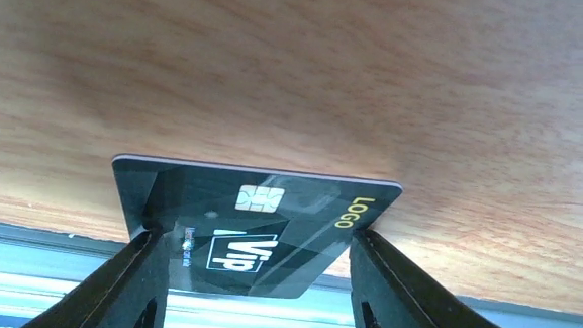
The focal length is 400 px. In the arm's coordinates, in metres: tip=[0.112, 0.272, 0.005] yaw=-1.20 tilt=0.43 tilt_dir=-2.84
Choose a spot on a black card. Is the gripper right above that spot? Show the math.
Black card: at (252, 231)
Going straight down, the gripper lands at: (259, 243)
Error right in the image ~ -0.002 m
Error up in the image ~ 0.007 m
Image right, in the arm's axes = (cos(yaw), sin(yaw)) = (cos(-1.20), sin(-1.20)) = (0.362, -0.932)
Image up, in the arm's axes = (-sin(yaw), cos(yaw)) = (0.932, 0.362)
Move = error right * image right + error up * image up = -0.002 * (0.362, -0.932) + 0.007 * (0.932, 0.362) = (0.006, 0.004) m
New position = tip + move = (0.112, 0.272) + (0.006, 0.004) = (0.118, 0.276) m
Length of the move = sqrt(0.006**2 + 0.004**2) = 0.007 m
Lined up (within 0.02 m)? 0.007 < 0.02, so yes
